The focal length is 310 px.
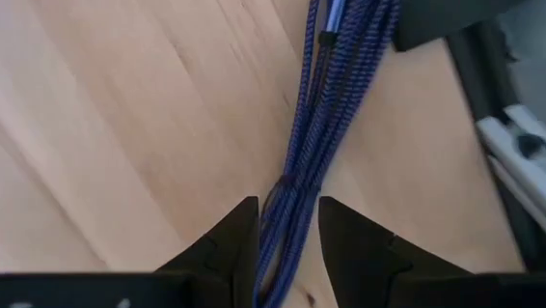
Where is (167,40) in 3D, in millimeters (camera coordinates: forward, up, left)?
(141, 52, 48)

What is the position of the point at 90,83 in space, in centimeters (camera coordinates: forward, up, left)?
(14.5, 3.4, 8.7)

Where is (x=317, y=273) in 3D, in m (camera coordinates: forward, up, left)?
(0.174, -0.067, -0.025)

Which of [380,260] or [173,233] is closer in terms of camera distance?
[380,260]

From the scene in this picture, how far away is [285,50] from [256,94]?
2.4cm

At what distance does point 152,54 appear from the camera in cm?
14.3

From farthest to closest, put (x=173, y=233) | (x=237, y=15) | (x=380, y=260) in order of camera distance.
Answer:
(x=173, y=233), (x=237, y=15), (x=380, y=260)

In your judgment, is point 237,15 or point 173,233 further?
point 173,233

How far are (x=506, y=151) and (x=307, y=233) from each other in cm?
10.0

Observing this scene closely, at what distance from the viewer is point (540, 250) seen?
163mm

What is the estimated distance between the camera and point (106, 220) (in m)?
0.164

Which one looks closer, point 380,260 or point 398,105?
point 380,260

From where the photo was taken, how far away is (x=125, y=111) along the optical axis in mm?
149

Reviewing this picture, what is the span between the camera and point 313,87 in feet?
0.469

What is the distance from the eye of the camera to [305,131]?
0.146 meters

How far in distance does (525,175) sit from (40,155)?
0.755 feet

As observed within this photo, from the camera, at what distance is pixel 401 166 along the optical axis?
0.522 feet

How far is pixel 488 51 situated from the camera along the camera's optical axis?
5.63 inches

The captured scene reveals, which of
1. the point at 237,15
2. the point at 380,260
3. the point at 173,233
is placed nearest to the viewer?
the point at 380,260

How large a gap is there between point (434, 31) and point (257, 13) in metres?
0.076

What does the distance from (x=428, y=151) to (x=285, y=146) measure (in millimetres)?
72

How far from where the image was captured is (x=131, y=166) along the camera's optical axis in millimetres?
156

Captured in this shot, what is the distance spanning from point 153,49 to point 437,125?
0.457 ft
